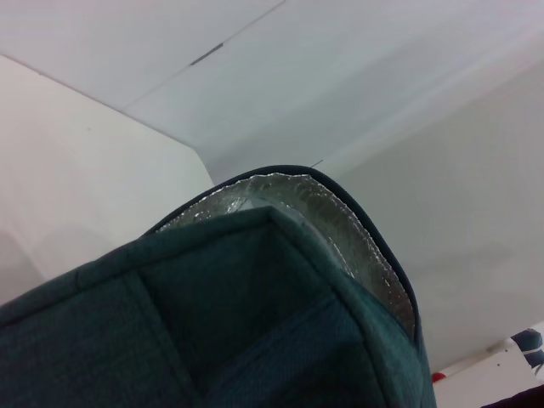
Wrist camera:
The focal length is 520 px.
Which has more distance from the camera: the spot at <495, 70> or the spot at <461, 288>?
the spot at <461, 288>

Which has more distance from the camera: the spot at <446, 61> or the spot at <515, 367>?
the spot at <515, 367>

Which has more distance from the camera: the spot at <230, 42> or the spot at <531, 109>?
the spot at <531, 109>

Let me know the depth of the spot at <252, 159>.
958 millimetres

Distance of the spot at <446, 61> relative to the spot at <495, 70>?
303 millimetres

